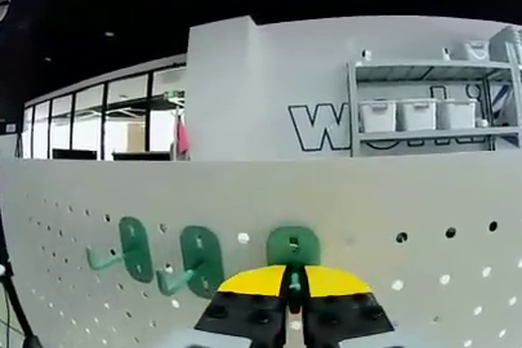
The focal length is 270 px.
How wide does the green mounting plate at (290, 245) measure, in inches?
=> 1.0 inches
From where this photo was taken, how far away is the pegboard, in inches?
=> 4.1 inches
